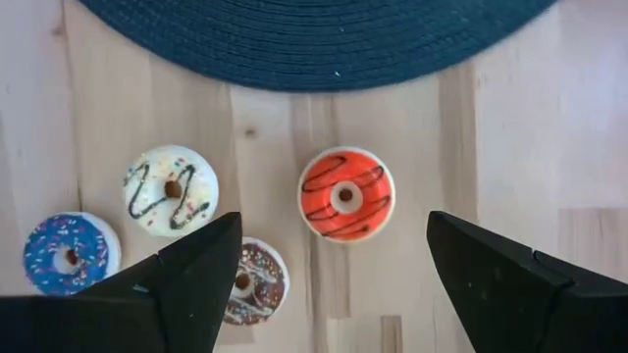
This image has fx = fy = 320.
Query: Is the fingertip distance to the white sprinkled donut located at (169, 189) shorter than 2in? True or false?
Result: False
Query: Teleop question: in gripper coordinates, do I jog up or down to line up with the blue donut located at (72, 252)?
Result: Down
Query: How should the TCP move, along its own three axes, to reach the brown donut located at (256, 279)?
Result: 1.6in to the left, 2.1in down, 1.6in forward
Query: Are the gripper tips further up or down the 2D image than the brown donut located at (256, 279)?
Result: Up
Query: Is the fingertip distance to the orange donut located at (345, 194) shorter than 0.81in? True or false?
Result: False
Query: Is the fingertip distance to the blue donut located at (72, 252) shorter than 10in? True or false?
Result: True
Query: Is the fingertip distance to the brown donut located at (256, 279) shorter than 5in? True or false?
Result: True
